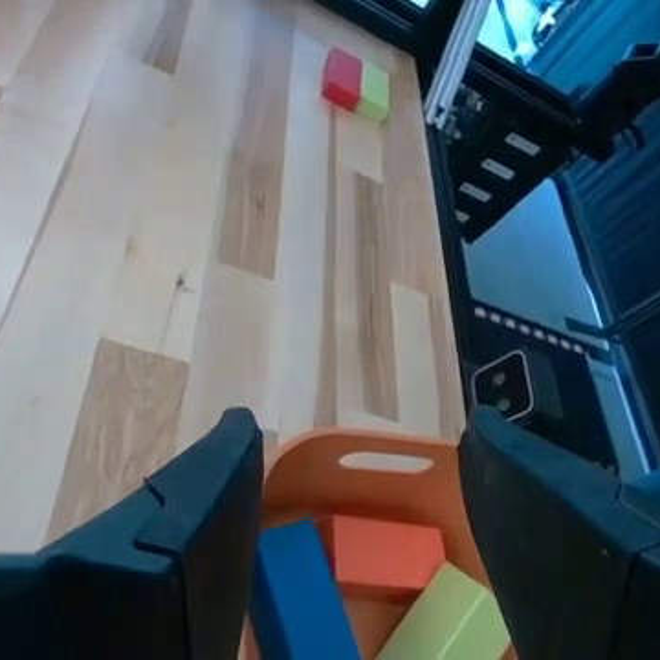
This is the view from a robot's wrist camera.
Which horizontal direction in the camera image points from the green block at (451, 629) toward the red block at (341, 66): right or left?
Left.
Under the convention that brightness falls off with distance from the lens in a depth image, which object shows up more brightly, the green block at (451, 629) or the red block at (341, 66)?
The green block.
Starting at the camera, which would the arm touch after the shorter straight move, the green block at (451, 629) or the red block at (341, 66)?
The green block.
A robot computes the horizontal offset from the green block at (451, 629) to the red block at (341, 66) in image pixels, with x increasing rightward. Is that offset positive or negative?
Negative.
